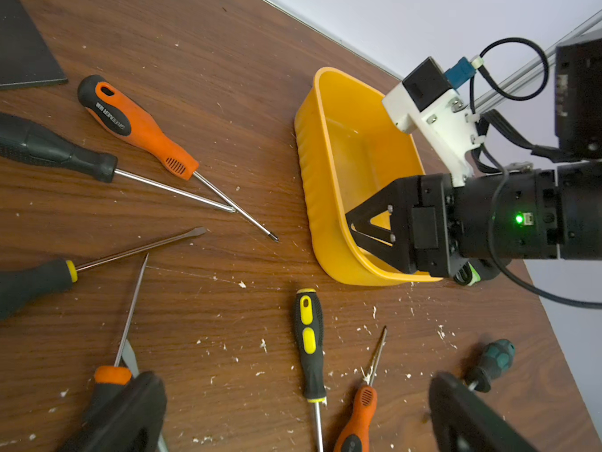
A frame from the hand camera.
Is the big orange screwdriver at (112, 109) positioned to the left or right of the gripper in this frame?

Left.

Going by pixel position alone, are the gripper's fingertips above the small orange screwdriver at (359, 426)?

Yes.

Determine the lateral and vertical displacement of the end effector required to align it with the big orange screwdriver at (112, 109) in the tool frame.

Left: 0.139 metres, then up: 0.046 metres.

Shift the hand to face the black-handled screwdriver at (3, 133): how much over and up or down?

Left: 0.182 metres, then up: 0.042 metres.

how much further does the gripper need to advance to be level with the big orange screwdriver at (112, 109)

Around 0.175 metres.

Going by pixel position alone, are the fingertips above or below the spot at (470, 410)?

Above.

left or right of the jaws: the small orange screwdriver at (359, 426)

Right.

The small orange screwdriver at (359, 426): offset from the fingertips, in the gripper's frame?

Right: 0.055 metres, then down: 0.175 metres, then forward: 0.082 metres.

